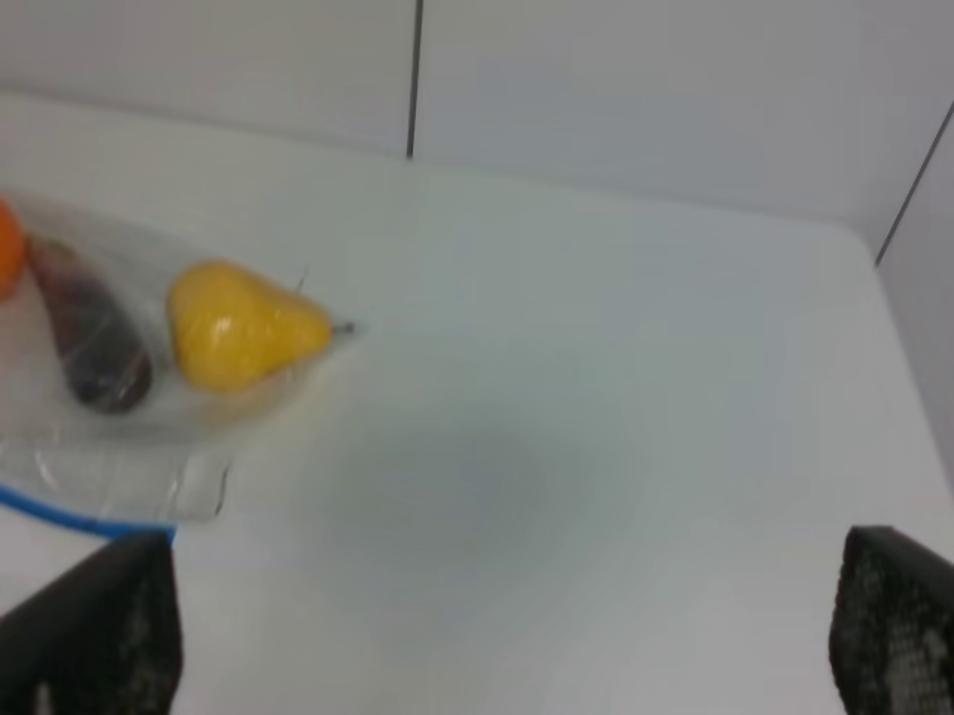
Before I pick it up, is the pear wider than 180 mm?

No.

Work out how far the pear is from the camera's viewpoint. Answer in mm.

Approximately 513 mm.

